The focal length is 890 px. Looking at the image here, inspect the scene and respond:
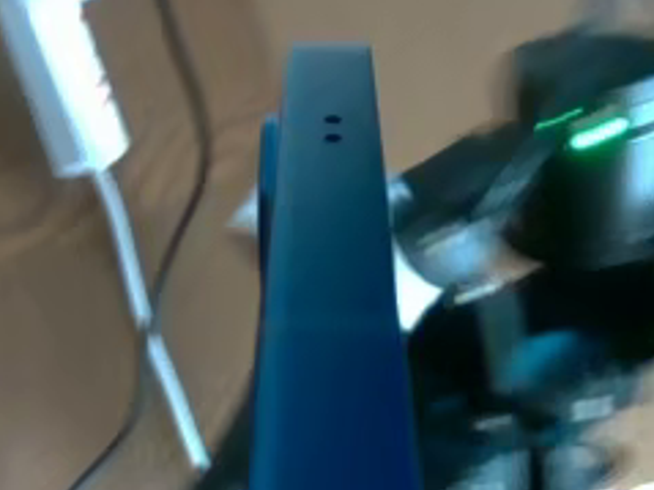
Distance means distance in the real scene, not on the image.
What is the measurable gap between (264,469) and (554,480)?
0.179 metres

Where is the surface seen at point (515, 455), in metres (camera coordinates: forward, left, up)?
(0.228, -0.049, -0.055)

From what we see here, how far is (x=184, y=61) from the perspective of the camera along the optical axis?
2.598ft

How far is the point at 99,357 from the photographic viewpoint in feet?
1.828

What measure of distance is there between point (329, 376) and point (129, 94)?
638 millimetres

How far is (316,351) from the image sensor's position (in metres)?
0.082

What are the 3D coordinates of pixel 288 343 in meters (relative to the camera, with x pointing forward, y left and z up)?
(0.083, 0.004, -0.009)

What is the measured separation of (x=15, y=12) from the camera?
1.814 feet

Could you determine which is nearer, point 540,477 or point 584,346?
point 540,477

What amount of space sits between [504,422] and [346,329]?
16.3cm

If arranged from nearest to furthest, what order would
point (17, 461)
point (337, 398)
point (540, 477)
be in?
1. point (337, 398)
2. point (540, 477)
3. point (17, 461)

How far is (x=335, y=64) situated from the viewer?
12.8 cm

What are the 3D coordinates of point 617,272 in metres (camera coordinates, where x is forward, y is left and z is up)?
(0.277, -0.089, -0.009)

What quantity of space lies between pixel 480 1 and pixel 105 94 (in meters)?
0.438

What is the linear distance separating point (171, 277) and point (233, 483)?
434 millimetres

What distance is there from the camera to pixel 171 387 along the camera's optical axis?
61.0 cm

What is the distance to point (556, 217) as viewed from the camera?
0.269 m

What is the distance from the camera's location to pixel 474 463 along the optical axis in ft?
0.734

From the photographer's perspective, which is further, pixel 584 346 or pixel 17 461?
pixel 17 461

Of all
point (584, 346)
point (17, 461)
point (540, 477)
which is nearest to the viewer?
point (540, 477)

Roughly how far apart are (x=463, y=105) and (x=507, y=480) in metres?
0.725

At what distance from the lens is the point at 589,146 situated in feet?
0.837
